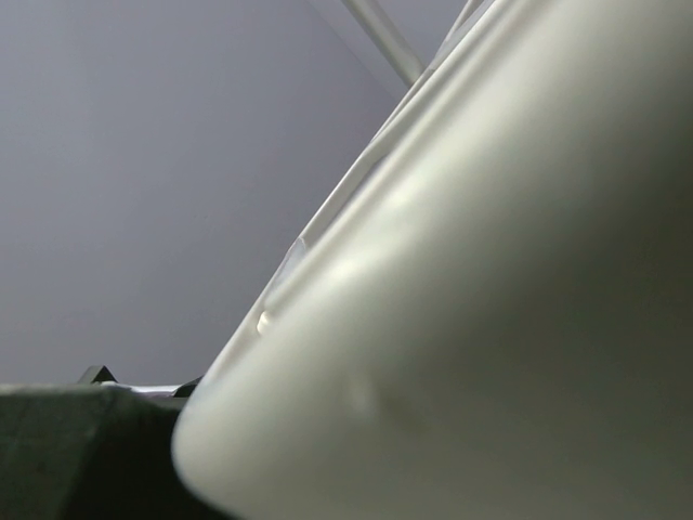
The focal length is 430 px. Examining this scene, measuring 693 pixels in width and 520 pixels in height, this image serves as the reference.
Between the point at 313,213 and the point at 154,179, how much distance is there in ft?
0.965

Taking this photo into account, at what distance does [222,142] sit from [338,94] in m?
0.237

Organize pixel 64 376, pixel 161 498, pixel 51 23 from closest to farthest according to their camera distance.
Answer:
pixel 161 498 → pixel 51 23 → pixel 64 376

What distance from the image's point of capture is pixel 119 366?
31.28 inches

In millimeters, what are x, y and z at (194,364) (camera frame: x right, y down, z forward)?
(-317, 211, 838)

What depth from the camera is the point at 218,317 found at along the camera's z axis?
832mm

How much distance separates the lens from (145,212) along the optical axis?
75.2cm

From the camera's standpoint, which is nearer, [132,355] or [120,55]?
[120,55]

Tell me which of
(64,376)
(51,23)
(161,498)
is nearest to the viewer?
(161,498)

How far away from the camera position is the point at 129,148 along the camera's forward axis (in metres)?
0.722

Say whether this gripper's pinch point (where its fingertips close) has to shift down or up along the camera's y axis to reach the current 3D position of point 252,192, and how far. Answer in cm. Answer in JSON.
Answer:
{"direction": "up", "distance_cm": 14.2}

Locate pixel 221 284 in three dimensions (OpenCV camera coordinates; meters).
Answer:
(-0.257, 0.051, 0.820)

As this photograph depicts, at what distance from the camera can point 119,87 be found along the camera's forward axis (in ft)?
2.289

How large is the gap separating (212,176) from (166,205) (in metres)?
0.098

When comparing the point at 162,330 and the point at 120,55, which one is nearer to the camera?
the point at 120,55

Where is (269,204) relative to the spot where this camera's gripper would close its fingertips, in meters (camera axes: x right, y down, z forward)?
(-0.159, -0.121, 0.667)

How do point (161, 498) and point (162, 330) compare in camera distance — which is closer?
point (161, 498)

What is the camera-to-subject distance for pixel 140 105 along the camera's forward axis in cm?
71.4

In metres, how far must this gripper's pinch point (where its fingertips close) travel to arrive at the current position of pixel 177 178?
0.701

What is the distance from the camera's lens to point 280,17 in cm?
75.5

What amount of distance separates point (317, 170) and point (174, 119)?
269 millimetres

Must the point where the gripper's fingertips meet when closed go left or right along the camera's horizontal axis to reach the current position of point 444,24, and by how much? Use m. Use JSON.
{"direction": "right", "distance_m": 0.127}

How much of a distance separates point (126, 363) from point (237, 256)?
0.953 ft

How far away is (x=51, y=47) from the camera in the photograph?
658 millimetres

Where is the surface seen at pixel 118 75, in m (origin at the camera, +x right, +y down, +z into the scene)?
(-0.390, -0.301, 0.694)

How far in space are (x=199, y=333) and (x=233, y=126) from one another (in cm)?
39.8

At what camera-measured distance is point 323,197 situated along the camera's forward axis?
2.782ft
